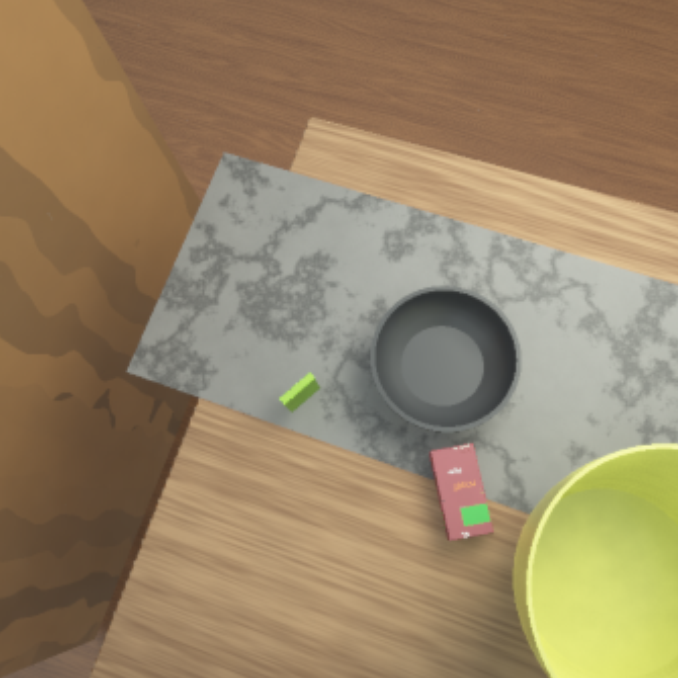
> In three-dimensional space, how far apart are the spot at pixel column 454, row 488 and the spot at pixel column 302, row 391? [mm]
179
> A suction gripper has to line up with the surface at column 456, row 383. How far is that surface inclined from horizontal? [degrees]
0
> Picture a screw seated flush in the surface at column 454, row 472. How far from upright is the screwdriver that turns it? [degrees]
0
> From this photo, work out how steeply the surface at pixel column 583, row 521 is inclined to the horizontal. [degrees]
0
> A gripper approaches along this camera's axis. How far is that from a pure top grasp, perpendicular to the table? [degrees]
16
